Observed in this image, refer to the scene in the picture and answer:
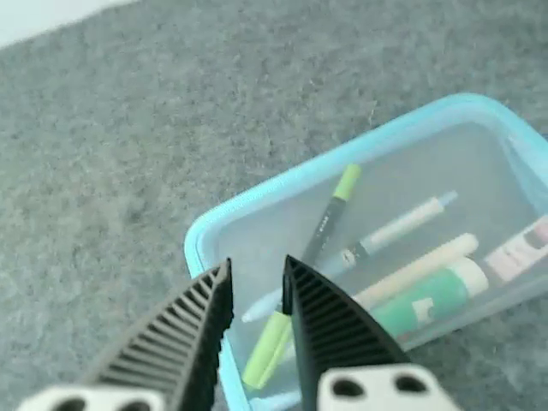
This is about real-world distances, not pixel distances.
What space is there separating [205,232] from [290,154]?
0.236 feet

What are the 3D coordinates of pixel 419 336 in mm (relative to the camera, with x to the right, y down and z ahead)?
(75, 65, 197)

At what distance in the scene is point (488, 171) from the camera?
8.43 inches

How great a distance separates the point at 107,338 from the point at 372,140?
20.0cm

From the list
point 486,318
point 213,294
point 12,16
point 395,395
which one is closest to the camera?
point 395,395

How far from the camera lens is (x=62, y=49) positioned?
0.32 meters

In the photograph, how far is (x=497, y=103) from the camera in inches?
8.80

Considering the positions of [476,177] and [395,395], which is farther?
[476,177]

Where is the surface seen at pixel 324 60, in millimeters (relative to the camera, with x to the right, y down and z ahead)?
(35, -98, 258)

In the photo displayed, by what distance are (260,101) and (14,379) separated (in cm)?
23.5

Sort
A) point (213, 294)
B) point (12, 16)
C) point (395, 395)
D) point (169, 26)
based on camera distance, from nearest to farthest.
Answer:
point (395, 395) < point (213, 294) < point (169, 26) < point (12, 16)

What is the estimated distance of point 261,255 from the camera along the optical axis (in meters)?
0.23

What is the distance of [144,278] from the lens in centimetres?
24.0

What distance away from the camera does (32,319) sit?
0.814 feet

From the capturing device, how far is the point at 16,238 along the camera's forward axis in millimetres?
271

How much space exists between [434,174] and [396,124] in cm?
3.8

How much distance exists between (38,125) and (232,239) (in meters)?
0.19

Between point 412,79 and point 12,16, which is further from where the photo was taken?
point 12,16

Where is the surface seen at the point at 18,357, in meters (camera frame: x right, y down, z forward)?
(-0.159, 0.094, 0.242)

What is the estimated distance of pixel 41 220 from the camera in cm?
27.1

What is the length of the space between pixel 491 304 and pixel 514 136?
0.308ft

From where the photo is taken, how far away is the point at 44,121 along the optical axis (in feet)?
0.99

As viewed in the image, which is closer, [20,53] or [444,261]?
[444,261]
